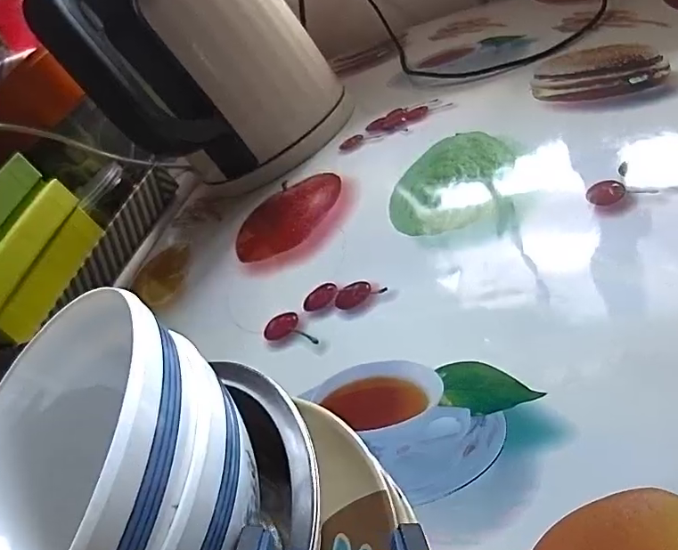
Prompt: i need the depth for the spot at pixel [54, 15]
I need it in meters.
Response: 0.274 meters

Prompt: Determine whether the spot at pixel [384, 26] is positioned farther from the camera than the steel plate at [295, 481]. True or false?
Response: true

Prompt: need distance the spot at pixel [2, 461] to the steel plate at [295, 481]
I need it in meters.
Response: 0.103 meters

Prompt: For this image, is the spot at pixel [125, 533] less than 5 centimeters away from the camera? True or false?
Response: false

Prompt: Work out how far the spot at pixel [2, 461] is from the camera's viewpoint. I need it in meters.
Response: 0.148 meters

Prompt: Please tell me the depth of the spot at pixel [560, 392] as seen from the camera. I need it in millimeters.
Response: 176 millimeters

